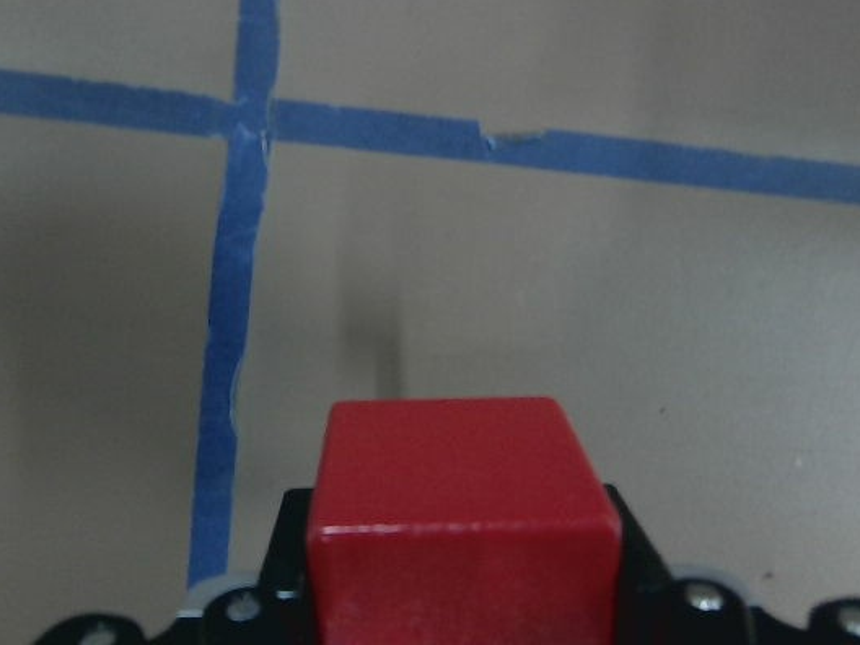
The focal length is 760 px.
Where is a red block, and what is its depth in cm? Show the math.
Pixel: (466, 522)
Edge pixels: (310, 522), (618, 522)
Apparent span = 618 - 310 = 308 px
Physical span: about 4.7 cm
Depth = focal length * physical span / apparent span = 760 * 4.7 / 308 = 11.6 cm
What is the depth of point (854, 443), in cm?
21.0
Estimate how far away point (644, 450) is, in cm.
20.5
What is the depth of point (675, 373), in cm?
20.0
